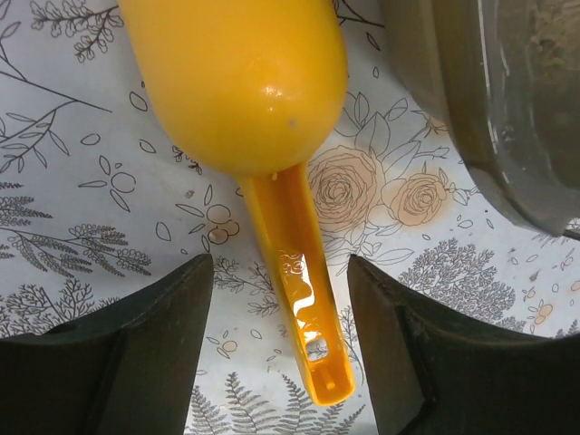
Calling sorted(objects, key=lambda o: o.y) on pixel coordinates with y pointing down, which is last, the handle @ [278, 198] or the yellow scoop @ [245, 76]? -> The handle
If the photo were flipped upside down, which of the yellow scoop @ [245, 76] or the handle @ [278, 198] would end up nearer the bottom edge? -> The yellow scoop
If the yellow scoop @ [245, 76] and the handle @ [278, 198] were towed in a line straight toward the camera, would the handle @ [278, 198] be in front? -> No
